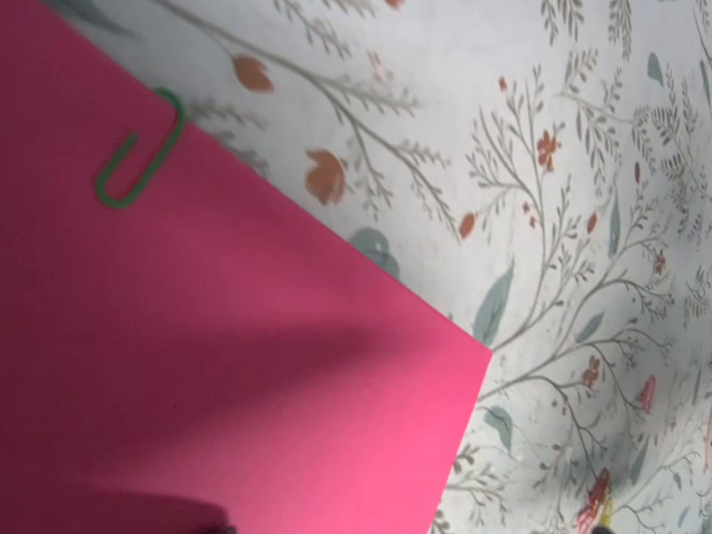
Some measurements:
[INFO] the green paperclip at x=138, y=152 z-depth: 83mm
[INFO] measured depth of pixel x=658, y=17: 205mm
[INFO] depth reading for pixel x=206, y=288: 91mm
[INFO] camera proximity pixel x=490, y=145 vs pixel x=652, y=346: pixel x=490, y=145
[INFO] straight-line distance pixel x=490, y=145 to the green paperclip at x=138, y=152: 102mm
